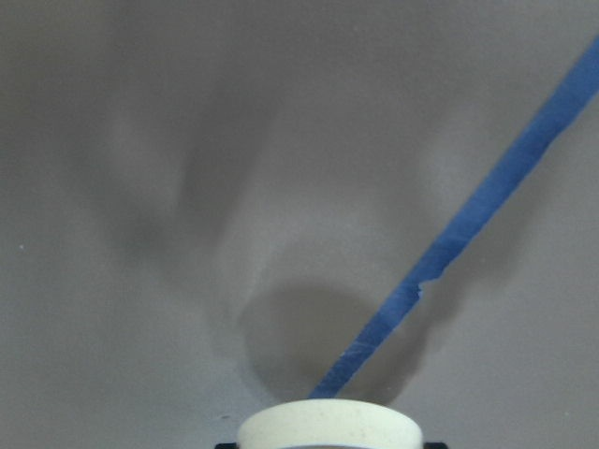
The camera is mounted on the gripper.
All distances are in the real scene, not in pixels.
The vector from the spot at pixel (308, 111) to the spot at pixel (314, 390) has a length of 11.5 cm.
The spot at pixel (443, 39) has a depth from the camera of 10.7 cm.
The camera sees the spot at pixel (489, 31) at a depth of 10.5 cm.
The distance from the camera to the spot at pixel (308, 111) is 12.0 cm.
The picture puts the spot at pixel (381, 303) at a depth of 15.2 cm.
As for the spot at pixel (314, 390) and the spot at pixel (494, 152), the farther away is the spot at pixel (314, 390).
The camera sees the spot at pixel (514, 169) at a depth of 12.3 cm.
